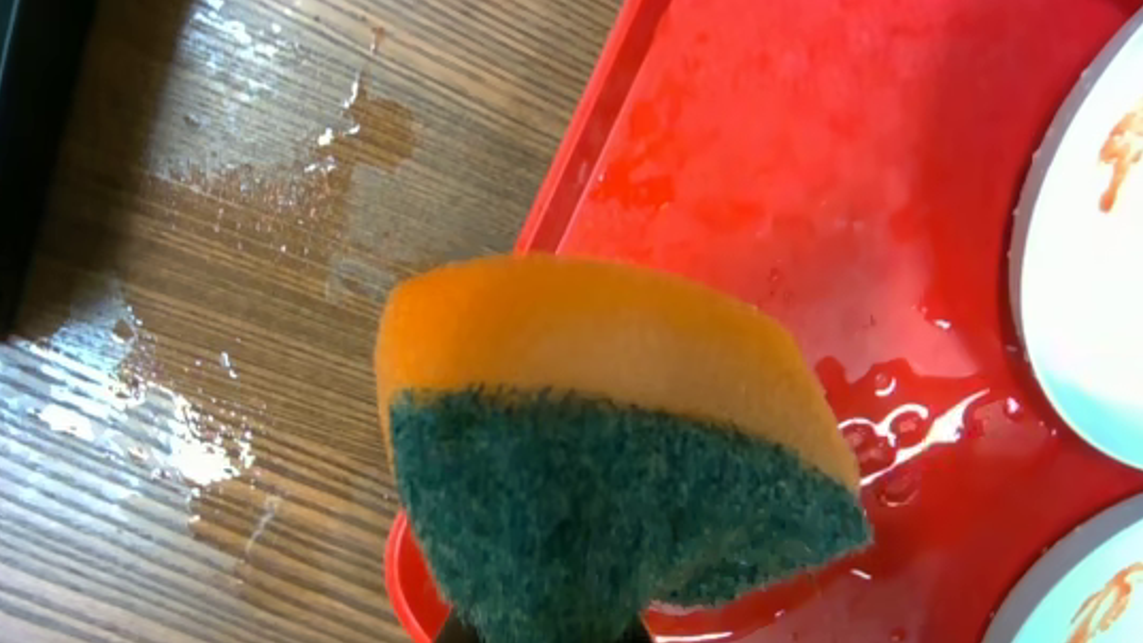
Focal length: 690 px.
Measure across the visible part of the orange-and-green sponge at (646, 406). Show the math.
True size ≈ 4.6 cm
Endpoints: (415, 535), (784, 330)
Size in pixels = √((784 − 415)² + (535 − 330)²) = 422 px
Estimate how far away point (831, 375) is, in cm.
23.6
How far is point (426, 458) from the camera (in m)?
0.063
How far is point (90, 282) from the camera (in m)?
0.210
